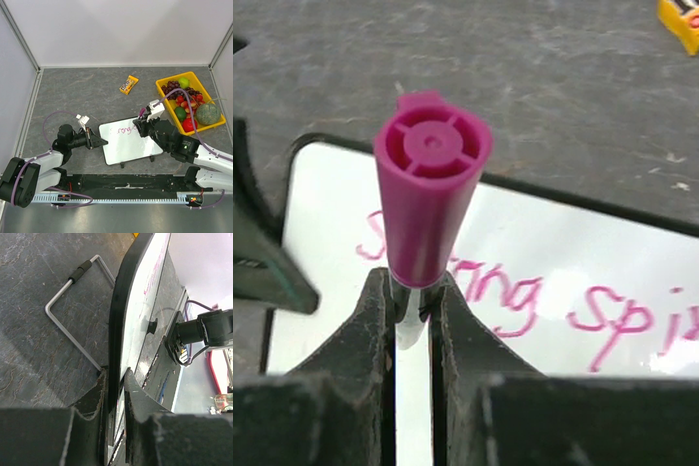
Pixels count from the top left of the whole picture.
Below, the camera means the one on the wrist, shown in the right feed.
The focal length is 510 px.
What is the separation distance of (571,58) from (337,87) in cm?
21.4

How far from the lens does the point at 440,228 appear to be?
0.072 meters

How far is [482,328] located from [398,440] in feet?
0.692

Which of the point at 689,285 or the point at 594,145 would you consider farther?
the point at 594,145

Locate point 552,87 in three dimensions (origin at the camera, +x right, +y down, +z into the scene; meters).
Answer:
(0.073, -0.124, 0.440)

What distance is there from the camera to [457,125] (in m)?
0.061

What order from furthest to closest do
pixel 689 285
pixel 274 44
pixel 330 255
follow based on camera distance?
pixel 274 44 → pixel 330 255 → pixel 689 285

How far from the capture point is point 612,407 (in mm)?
34

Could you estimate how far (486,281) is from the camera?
0.841ft

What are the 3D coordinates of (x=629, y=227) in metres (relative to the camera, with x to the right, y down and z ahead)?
(0.072, -0.003, 0.232)

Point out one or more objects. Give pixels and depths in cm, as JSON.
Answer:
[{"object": "pink marker", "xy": [428, 201], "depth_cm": 6.3}]

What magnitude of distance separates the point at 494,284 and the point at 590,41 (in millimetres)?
296

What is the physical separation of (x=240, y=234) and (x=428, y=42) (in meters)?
0.289

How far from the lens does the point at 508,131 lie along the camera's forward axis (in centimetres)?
42.7

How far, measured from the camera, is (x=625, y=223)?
0.232 metres

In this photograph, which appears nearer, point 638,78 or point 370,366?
point 370,366

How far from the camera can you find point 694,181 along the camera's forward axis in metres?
0.392

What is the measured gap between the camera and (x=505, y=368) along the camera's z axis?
85mm
